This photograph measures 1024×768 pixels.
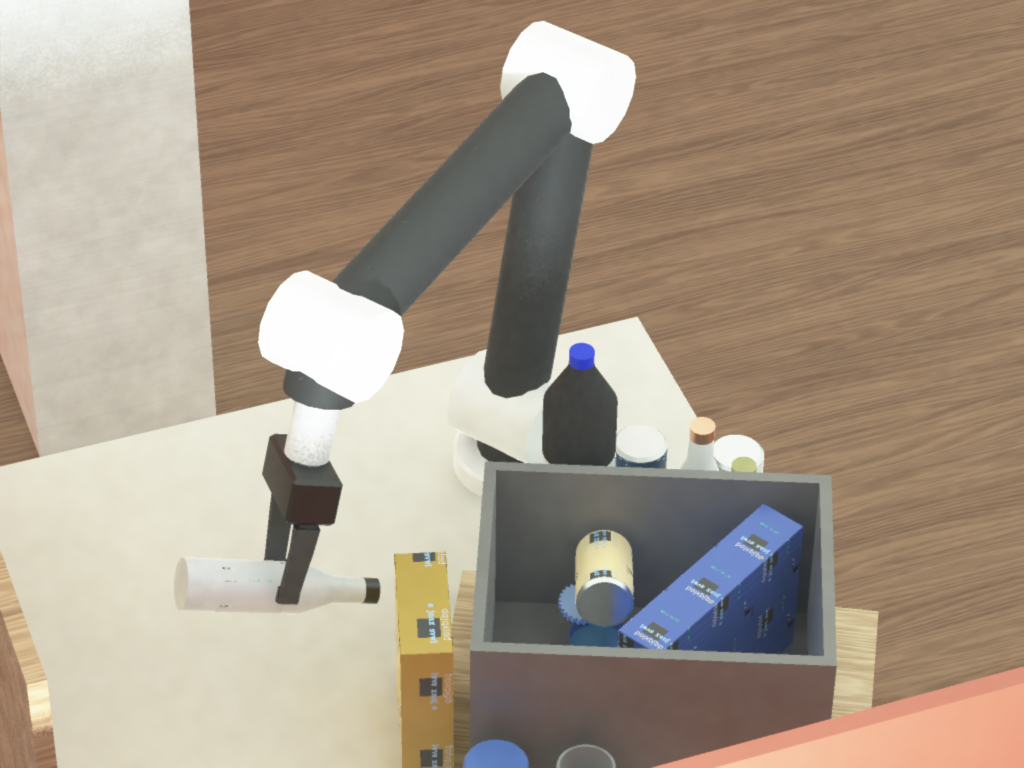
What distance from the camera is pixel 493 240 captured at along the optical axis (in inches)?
219.17

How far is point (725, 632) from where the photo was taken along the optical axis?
3.907 metres

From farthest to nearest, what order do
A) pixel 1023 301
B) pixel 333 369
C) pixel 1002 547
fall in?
pixel 1023 301, pixel 1002 547, pixel 333 369

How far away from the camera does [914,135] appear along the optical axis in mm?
5780

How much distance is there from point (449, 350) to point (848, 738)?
2.136 meters

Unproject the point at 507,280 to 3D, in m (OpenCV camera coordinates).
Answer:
(-0.005, -0.124, 4.119)

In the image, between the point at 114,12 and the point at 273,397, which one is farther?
the point at 273,397

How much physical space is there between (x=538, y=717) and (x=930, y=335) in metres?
1.753

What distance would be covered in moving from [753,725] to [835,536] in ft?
4.190

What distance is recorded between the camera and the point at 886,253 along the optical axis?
18.215 ft

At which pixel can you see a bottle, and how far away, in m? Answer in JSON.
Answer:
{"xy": [261, 587], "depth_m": 3.866}

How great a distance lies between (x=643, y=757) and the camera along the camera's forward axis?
12.686ft

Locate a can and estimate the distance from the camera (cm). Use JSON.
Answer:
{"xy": [604, 578], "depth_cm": 391.6}

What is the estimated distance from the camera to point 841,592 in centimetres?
498.8

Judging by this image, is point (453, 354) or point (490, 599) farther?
point (453, 354)

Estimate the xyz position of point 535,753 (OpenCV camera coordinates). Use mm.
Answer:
(26, 415, 3871)

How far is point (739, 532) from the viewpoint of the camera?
3935mm

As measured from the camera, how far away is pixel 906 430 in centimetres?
524.3

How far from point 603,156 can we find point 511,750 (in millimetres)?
2076
